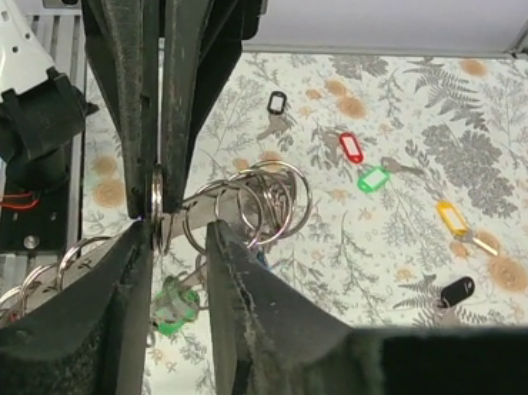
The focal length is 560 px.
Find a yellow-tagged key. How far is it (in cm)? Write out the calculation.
Pixel: (450, 214)
Edge pixels: (441, 201), (463, 234)
Apparent size = √((463 − 441)² + (234 − 201)²) = 40 px
Physical size ≈ 4.6 cm
Depth = focal length × physical size ÷ apparent size = 560 × 4.6 ÷ 40 = 64.4 cm
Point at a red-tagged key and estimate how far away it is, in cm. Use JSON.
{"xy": [347, 140], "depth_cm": 72.0}
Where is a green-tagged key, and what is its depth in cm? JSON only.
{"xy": [373, 181], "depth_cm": 67.9}
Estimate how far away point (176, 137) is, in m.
0.144
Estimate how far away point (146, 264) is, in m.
0.114
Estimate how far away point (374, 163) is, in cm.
70.0
